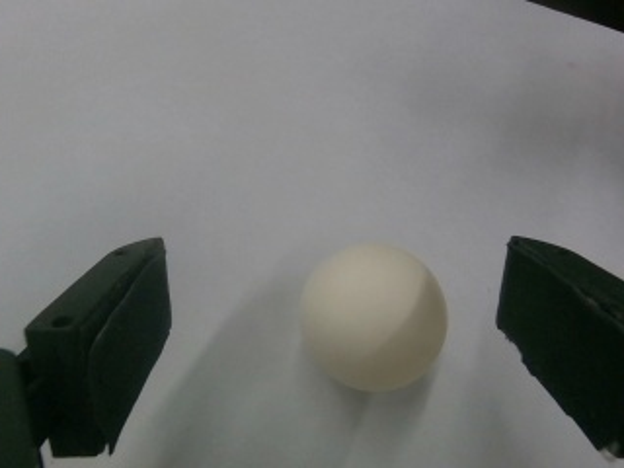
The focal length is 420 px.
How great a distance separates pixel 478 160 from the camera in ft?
0.681

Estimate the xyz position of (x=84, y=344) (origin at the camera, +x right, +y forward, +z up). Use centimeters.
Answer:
(-3.3, 6.0, -1.6)

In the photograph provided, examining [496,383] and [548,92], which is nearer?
[496,383]

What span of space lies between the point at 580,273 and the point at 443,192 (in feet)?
0.371

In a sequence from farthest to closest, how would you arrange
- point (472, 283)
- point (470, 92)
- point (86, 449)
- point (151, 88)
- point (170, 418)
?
1. point (470, 92)
2. point (151, 88)
3. point (472, 283)
4. point (170, 418)
5. point (86, 449)

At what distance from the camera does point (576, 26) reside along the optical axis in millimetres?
334

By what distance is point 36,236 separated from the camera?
0.141 m

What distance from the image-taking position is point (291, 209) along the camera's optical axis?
0.168m

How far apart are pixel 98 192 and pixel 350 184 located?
0.101 m

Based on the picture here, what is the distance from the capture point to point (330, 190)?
178 millimetres

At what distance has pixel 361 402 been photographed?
125 mm

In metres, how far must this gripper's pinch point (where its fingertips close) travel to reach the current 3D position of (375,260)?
0.013

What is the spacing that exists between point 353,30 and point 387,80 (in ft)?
0.190

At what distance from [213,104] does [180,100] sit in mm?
16

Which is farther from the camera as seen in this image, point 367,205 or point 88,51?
point 88,51

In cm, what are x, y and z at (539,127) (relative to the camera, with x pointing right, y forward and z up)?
(12.3, 23.5, 5.8)

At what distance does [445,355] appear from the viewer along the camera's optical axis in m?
0.139

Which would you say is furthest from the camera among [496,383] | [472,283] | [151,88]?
[151,88]

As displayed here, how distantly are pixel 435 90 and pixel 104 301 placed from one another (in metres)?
0.223

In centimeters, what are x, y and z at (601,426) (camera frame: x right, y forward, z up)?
(4.7, 7.1, -3.1)

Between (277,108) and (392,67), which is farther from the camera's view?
(392,67)

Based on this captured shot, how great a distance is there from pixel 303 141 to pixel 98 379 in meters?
0.150

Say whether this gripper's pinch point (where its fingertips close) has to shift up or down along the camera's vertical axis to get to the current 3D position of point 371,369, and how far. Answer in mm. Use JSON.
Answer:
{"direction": "down", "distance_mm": 27}

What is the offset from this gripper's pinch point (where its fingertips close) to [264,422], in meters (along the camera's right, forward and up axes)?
(-0.017, 0.003, -0.045)

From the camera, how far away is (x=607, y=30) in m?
0.339

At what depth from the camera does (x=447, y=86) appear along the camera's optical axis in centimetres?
24.6

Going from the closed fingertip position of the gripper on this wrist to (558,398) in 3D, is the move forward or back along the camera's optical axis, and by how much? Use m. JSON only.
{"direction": "back", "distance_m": 0.033}
